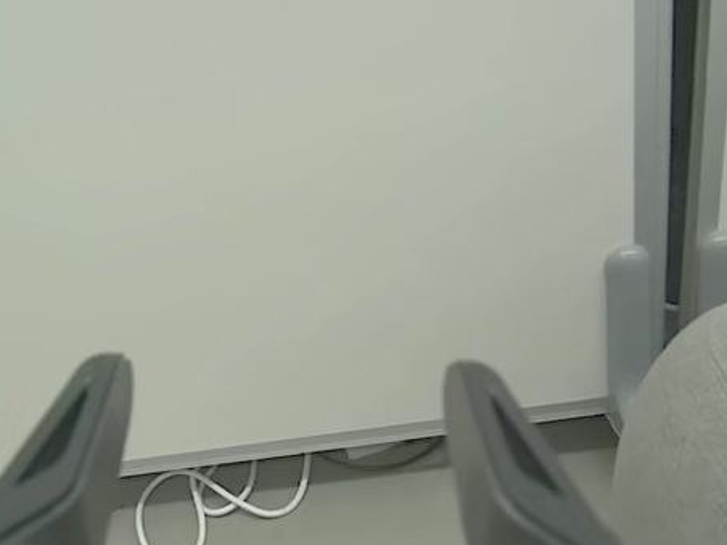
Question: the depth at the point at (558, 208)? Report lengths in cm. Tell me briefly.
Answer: It's 71.4 cm away.

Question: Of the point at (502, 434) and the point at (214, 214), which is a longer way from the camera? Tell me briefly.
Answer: The point at (214, 214) is further away.

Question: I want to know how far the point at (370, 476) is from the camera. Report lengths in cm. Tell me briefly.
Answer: It's 85.6 cm away.

